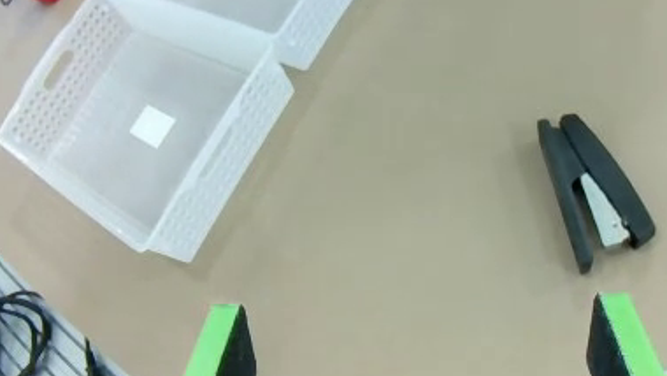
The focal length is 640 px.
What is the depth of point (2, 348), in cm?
72.7
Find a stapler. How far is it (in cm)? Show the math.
Pixel: (583, 173)
Opposite edges: (557, 197), (624, 175)
Size in pixels = sqrt((624 - 557)**2 + (197 - 175)**2) = 71 px
Actual size ~ 5.3 cm
Depth = focal length * actual size / size in pixels = 640 * 5.3 / 71 = 47.8 cm
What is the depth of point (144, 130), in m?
0.64
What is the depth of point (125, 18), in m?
0.69
